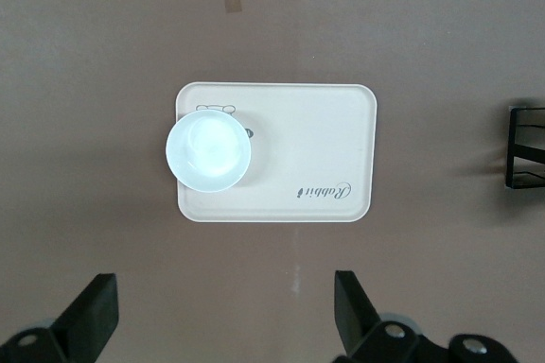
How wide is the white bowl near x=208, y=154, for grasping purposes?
The real-world width of the white bowl near x=208, y=154 is close to 11.9 cm.

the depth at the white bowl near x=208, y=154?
From the lens, the white bowl near x=208, y=154 is about 55.3 cm away.

